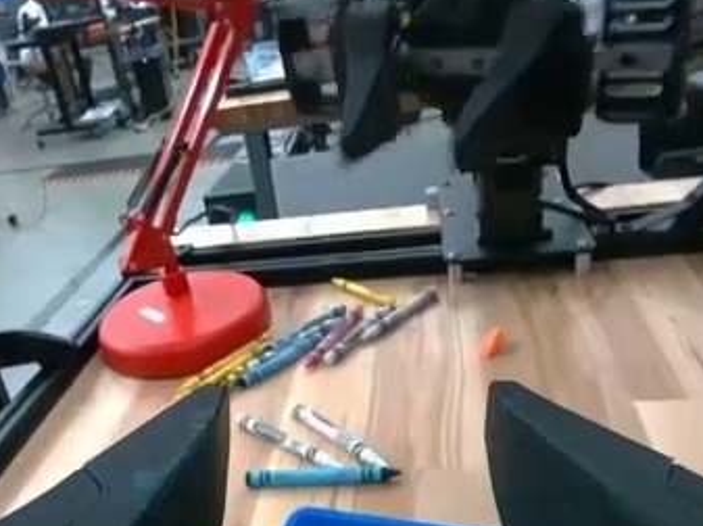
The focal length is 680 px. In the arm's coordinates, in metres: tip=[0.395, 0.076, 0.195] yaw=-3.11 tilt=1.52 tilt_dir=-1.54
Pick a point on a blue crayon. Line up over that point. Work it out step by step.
Blue crayon: at (311, 474)
Where the gripper would land: below the image
Error right in the image ≈ -0.035 m
Error up in the image ≈ 0.234 m
Image right, in the arm's axes = (cos(yaw), sin(yaw)) = (cos(-3.11), sin(-3.11)) = (-1.000, -0.032)
Image up, in the arm's axes = (-sin(yaw), cos(yaw)) = (0.032, -1.000)
Move = error right × image right + error up × image up = -0.035 × (-1.000, -0.032) + 0.234 × (0.032, -1.000) = (0.042, -0.233) m
Goal = tip + move = (0.395, 0.076) + (0.042, -0.233) = (0.437, -0.157) m
Length of the move = √(0.042² + (-0.233)²) = 0.237 m
Lined up already (within 0.02 m)? 0.237 ≥ 0.02, so no
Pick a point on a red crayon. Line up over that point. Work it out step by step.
Red crayon: at (349, 322)
Where the gripper would land: below the image
Error right in the image ≈ 0.001 m
Error up in the image ≈ 0.412 m
Image right, in the arm's axes = (cos(yaw), sin(yaw)) = (cos(-3.11), sin(-3.11)) = (-1.000, -0.032)
Image up, in the arm's axes = (-sin(yaw), cos(yaw)) = (0.032, -1.000)
Move = error right × image right + error up × image up = 0.001 × (-1.000, -0.032) + 0.412 × (0.032, -1.000) = (0.012, -0.412) m
Goal = tip + move = (0.395, 0.076) + (0.012, -0.412) = (0.407, -0.336) m
Length of the move = √(0.012² + (-0.412)²) = 0.412 m
Lined up already (within 0.02 m)? 0.412 ≥ 0.02, so no
